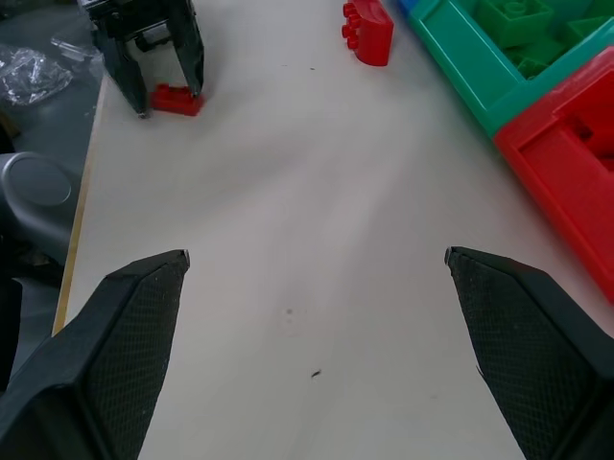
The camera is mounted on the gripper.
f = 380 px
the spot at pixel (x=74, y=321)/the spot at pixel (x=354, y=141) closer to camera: The spot at pixel (x=74, y=321)
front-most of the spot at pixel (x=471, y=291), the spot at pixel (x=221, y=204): The spot at pixel (x=471, y=291)
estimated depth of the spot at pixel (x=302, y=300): 17.9 centimetres
